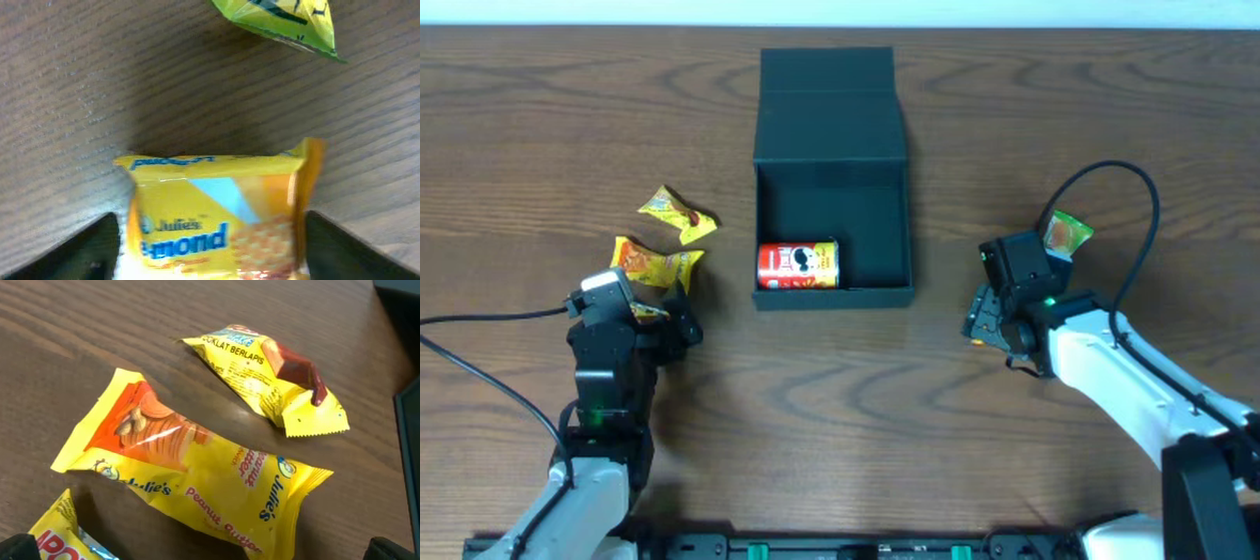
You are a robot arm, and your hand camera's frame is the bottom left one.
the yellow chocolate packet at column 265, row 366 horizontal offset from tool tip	3.9 centimetres to the right
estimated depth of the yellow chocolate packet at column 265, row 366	20.3 centimetres
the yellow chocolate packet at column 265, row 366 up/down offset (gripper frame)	1.8 centimetres up
